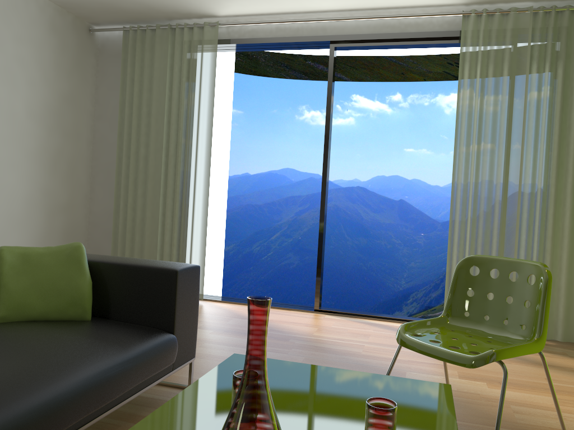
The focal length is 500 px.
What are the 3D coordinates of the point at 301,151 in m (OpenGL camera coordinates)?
(0.31, 1.36, -10.64)

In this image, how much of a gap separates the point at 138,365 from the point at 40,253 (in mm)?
754

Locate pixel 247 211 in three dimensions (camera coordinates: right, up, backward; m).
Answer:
(-0.84, 0.08, -10.54)

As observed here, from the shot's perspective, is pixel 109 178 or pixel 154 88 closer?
pixel 154 88

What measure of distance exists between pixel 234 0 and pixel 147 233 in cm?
224

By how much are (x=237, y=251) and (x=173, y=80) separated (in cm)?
619

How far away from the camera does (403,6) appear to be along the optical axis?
13.4 ft

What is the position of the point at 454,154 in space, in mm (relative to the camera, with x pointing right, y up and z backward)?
(1354, 492, -4023)

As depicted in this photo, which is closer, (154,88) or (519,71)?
(519,71)

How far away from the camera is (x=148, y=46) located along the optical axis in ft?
15.6

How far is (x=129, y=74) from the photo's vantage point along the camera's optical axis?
4811 millimetres

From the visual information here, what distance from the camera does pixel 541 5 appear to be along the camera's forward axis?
154 inches

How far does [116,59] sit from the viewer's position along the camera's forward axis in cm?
501

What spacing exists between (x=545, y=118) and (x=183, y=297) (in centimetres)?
311

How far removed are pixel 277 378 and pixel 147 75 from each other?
12.6 feet

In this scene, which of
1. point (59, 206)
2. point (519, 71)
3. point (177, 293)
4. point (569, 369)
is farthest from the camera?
point (59, 206)

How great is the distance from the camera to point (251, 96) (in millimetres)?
10497

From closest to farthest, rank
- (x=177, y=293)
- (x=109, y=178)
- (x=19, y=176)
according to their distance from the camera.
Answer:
1. (x=177, y=293)
2. (x=19, y=176)
3. (x=109, y=178)

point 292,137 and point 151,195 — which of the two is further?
point 292,137

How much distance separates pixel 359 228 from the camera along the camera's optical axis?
34.5 feet

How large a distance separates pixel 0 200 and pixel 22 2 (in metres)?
1.65

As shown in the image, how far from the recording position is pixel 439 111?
10089 millimetres

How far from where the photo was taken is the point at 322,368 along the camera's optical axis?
181 centimetres
